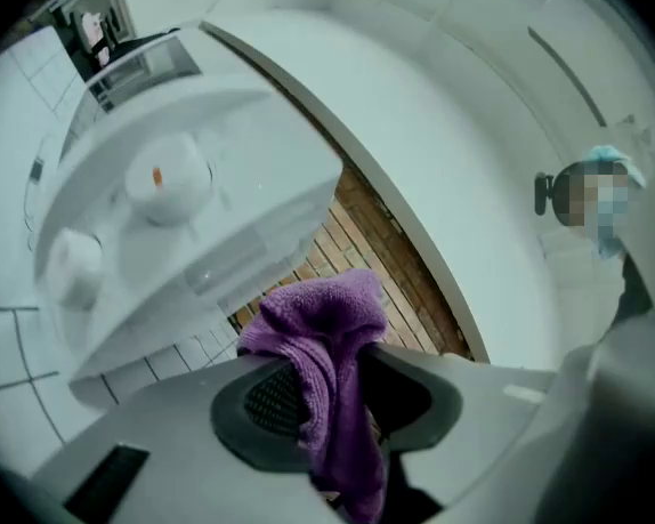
[request] what is distance between the spot at column 352, row 162 and the spot at column 356, row 393
Options: 31 inches | 18 inches | 6 inches | 11 inches
[reply] 31 inches
[request] Which is the closer of the two, the spot at column 342, row 111 or the spot at column 314, row 377?
Options: the spot at column 342, row 111 | the spot at column 314, row 377
[reply] the spot at column 314, row 377
[request] Which object lies further away from the lens, the spot at column 365, row 260 or the spot at column 356, row 393?
Options: the spot at column 365, row 260 | the spot at column 356, row 393
[reply] the spot at column 365, row 260
